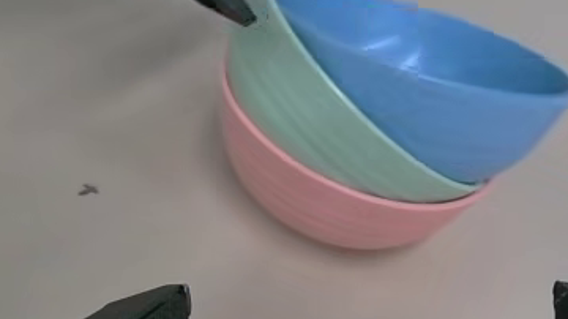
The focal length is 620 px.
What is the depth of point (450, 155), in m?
0.231
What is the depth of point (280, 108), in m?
0.232
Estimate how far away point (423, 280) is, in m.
0.286
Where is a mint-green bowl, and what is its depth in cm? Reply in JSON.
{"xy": [280, 86], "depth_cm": 22.8}
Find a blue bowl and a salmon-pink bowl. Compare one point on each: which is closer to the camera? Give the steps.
Blue bowl: pixel (463, 97), depth: about 21.4 cm
Salmon-pink bowl: pixel (328, 212), depth: about 24.8 cm
Depths: 21.4 < 24.8
Closer: blue bowl
